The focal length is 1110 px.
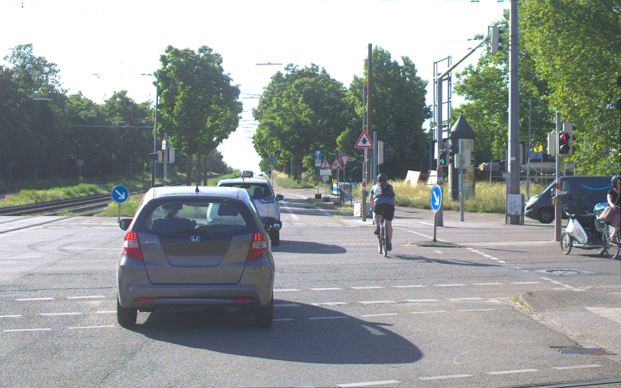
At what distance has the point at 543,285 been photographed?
17919mm

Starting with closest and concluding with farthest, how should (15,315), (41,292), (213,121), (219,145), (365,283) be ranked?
(15,315) → (41,292) → (365,283) → (213,121) → (219,145)

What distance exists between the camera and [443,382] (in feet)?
29.6

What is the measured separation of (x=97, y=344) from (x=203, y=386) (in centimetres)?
239

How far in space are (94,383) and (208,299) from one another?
2.21 metres

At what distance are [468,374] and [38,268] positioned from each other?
12085mm

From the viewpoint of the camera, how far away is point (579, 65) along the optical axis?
199 ft

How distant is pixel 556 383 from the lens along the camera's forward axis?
9.10 metres

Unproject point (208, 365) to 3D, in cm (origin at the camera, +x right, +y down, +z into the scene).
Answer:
(-89, 155, 987)

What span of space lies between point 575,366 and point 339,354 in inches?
85.6

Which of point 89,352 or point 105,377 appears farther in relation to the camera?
point 89,352

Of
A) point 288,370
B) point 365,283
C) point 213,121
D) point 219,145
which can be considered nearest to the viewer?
point 288,370

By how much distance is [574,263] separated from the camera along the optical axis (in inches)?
882

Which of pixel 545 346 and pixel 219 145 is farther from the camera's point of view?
pixel 219 145

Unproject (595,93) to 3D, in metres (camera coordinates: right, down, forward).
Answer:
(15.09, -5.04, 58.19)

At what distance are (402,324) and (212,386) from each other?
172 inches

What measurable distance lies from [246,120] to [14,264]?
55655mm

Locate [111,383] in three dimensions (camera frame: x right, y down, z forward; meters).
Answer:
(-1.59, 1.54, 8.91)

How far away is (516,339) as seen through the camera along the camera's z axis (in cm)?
1183

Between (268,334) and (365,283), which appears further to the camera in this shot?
(365,283)

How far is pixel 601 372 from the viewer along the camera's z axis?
9729 millimetres

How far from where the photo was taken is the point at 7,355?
401 inches

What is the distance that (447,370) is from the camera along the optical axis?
973cm
